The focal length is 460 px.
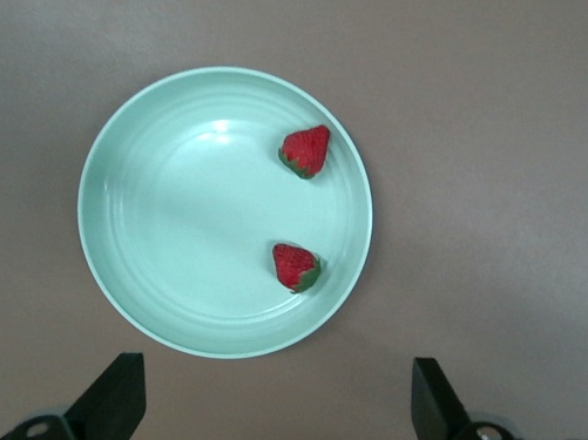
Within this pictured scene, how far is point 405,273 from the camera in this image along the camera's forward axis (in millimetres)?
336

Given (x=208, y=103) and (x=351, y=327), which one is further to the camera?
(x=351, y=327)

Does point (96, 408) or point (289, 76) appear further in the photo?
point (289, 76)

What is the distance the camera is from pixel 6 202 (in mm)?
338

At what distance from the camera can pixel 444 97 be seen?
31.8 cm

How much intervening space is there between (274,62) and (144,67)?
9.2 cm

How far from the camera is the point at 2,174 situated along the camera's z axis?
0.335m

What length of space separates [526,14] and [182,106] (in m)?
0.249

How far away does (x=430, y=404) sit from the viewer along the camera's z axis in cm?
12.7

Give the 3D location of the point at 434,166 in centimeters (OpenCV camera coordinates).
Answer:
(10.2, -3.9, 32.5)

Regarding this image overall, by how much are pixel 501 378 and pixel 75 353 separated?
327mm

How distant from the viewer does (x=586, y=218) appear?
327 millimetres

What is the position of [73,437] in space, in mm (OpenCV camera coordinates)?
(-50, 49, 105)

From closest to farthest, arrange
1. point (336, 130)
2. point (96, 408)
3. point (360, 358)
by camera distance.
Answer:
point (96, 408)
point (336, 130)
point (360, 358)

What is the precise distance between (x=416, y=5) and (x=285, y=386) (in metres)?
0.295

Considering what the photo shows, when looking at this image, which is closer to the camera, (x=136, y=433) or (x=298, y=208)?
(x=298, y=208)

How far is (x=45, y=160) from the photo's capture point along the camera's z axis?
33.3 cm

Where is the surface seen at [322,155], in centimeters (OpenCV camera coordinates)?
(1.9, -4.3, 30.2)

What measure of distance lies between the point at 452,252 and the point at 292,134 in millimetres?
146

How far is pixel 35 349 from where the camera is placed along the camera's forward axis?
13.89 inches

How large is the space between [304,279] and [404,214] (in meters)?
0.087

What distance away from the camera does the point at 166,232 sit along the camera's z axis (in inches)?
13.05

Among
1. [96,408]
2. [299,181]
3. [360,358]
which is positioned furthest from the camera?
[360,358]
